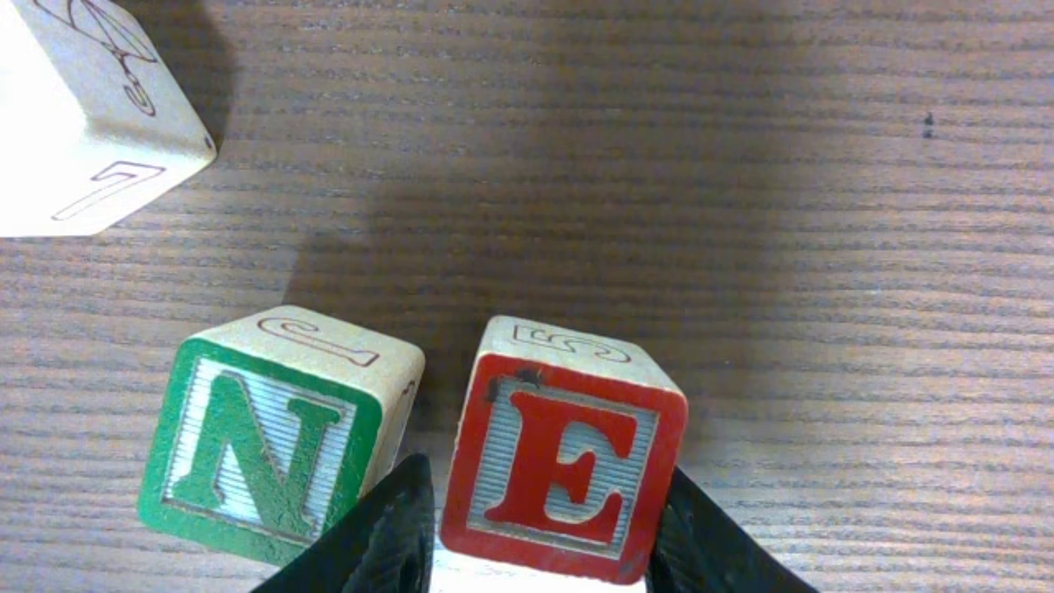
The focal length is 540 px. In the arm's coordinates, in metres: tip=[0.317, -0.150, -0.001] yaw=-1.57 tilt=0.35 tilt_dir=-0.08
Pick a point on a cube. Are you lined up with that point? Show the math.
Cube: at (577, 406)
Where the gripper would land: (526, 486)
Error right in the picture: about 0.006 m
Error up in the picture: about 0.021 m
Picture right, in the arm's axes = (cos(yaw), sin(yaw)) = (cos(-1.57), sin(-1.57)) = (0.001, -1.000)
Picture up, in the arm's axes = (-sin(yaw), cos(yaw)) = (1.000, 0.001)
Move = error right * picture right + error up * picture up = 0.006 * (0.001, -1.000) + 0.021 * (1.000, 0.001) = (0.021, -0.006) m
Goal = tip + move = (0.317, -0.150) + (0.021, -0.006) = (0.338, -0.156) m
Length of the move = sqrt(0.021^2 + (-0.006)^2) = 0.022 m
Lined up (within 0.02 m)? 0.022 >= 0.02, so no
